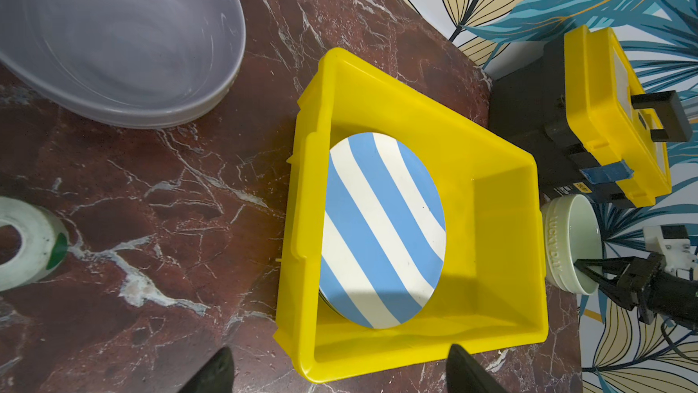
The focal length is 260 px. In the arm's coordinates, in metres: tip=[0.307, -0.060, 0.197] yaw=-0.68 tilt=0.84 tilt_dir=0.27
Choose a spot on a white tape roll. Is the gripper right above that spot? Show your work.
White tape roll: at (33, 259)
Where the gripper would land: (229, 299)
Offset right in the picture: about -0.122 m
Offset up in the picture: about 0.034 m
Picture right, in the arm's axes = (cos(yaw), sin(yaw)) = (cos(-0.68), sin(-0.68)) = (0.778, -0.629)
Picture up, in the arm's axes = (-sin(yaw), cos(yaw)) = (0.629, 0.778)
Move = offset right * picture right + offset up * picture up = -0.122 * (0.778, -0.629) + 0.034 * (0.629, 0.778) = (-0.074, 0.103) m
Target = tip + move = (0.307, -0.060) + (-0.074, 0.103) = (0.233, 0.043) m
Distance to move = sqrt((-0.074)^2 + 0.103^2) = 0.127 m
Lined up (within 0.02 m)? 0.127 >= 0.02, so no
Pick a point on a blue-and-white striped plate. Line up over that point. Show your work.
Blue-and-white striped plate: at (383, 236)
Where the gripper would land: (229, 299)
Offset right in the picture: about 0.153 m
Offset up in the picture: about 0.058 m
Picture right, in the arm's axes = (cos(yaw), sin(yaw)) = (cos(-0.68), sin(-0.68)) = (0.778, -0.629)
Picture up, in the arm's axes = (-sin(yaw), cos(yaw)) = (0.629, 0.778)
Move = offset right * picture right + offset up * picture up = 0.153 * (0.778, -0.629) + 0.058 * (0.629, 0.778) = (0.156, -0.051) m
Target = tip + move = (0.307, -0.060) + (0.156, -0.051) = (0.463, -0.111) m
Distance to move = sqrt(0.156^2 + (-0.051)^2) = 0.164 m
Lined up already (within 0.02 m)? 0.164 >= 0.02, so no
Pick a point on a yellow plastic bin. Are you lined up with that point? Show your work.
Yellow plastic bin: at (485, 310)
Where the gripper would land: (229, 299)
Offset right in the picture: about 0.377 m
Offset up in the picture: about -0.040 m
Picture right, in the arm's axes = (cos(yaw), sin(yaw)) = (cos(-0.68), sin(-0.68)) = (0.778, -0.629)
Picture up, in the arm's axes = (-sin(yaw), cos(yaw)) = (0.629, 0.778)
Move = offset right * picture right + offset up * picture up = 0.377 * (0.778, -0.629) + (-0.040) * (0.629, 0.778) = (0.268, -0.268) m
Target = tip + move = (0.307, -0.060) + (0.268, -0.268) = (0.575, -0.328) m
Distance to move = sqrt(0.268^2 + (-0.268)^2) = 0.379 m
Lined up (within 0.02 m)? 0.379 >= 0.02, so no
